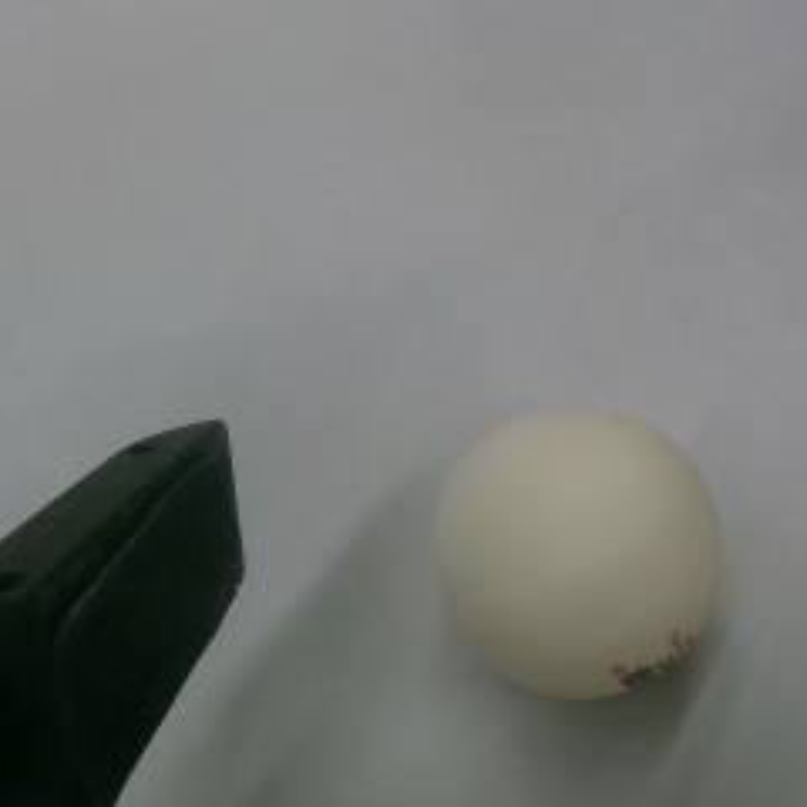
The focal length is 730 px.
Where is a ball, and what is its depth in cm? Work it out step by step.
Position in the image: (576, 553)
Endpoints: (578, 408), (578, 697)
Size in the image = 697 - 408 = 289 px
True size: about 3.7 cm
Depth = focal length * true size / size in the image = 730 * 3.7 / 289 = 9.3 cm
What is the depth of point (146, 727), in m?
0.065
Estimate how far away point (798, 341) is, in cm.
16.3
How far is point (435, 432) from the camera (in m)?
0.140
